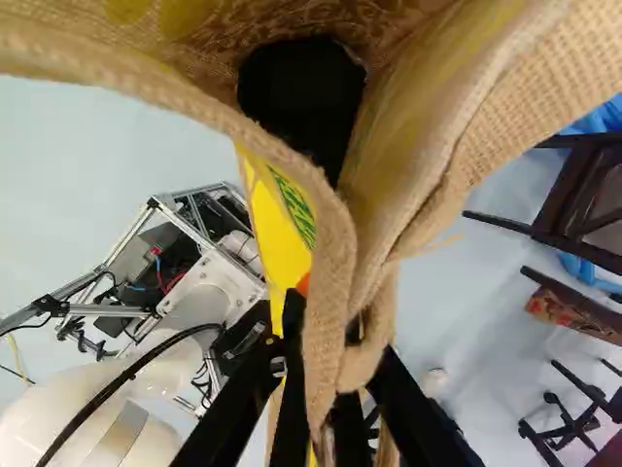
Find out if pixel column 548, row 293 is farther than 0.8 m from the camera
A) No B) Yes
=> B
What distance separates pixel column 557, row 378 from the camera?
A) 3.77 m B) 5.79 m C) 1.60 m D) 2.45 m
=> C
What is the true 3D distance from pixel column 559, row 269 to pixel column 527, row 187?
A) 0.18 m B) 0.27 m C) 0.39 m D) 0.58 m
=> D
